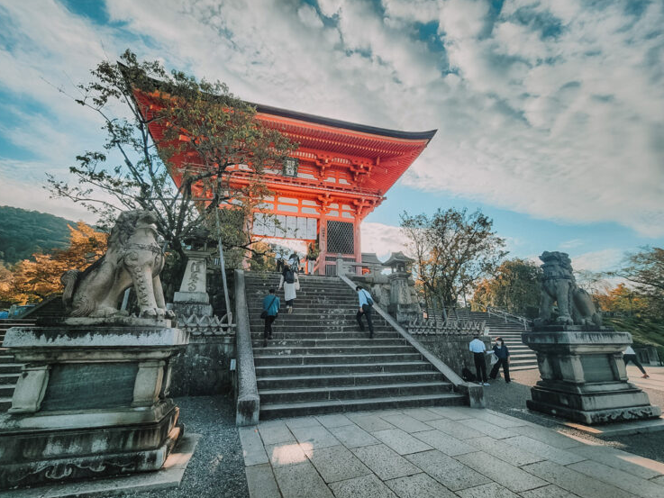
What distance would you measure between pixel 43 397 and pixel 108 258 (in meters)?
1.35

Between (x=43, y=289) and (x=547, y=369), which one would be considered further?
(x=43, y=289)

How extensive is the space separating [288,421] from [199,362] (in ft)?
10.3

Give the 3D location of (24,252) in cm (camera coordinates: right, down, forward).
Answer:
(-4495, 50, 4033)

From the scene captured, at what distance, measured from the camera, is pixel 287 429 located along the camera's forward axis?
3928 mm

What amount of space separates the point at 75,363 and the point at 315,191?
12989 mm

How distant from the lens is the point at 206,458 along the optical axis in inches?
118

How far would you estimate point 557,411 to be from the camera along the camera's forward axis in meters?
4.63

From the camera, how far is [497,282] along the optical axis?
2437cm

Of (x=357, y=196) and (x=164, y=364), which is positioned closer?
(x=164, y=364)

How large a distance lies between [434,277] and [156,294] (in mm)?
11745

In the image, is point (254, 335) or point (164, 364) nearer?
point (164, 364)

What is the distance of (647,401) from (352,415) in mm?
5104

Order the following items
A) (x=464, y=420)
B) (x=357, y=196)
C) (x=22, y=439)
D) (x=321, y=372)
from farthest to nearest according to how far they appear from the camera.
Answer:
(x=357, y=196) → (x=321, y=372) → (x=464, y=420) → (x=22, y=439)

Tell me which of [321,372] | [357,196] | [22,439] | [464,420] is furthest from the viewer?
[357,196]

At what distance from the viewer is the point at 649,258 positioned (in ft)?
68.7

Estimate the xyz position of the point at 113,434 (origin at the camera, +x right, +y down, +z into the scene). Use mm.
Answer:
(-1983, 1680, 2489)

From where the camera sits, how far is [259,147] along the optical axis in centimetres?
906

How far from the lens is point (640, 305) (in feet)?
69.1

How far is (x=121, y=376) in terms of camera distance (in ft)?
8.85

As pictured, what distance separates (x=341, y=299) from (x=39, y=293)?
18.7 m

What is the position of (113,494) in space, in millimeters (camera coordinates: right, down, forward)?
(-1780, 2007, 2241)

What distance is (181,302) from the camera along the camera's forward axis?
749cm
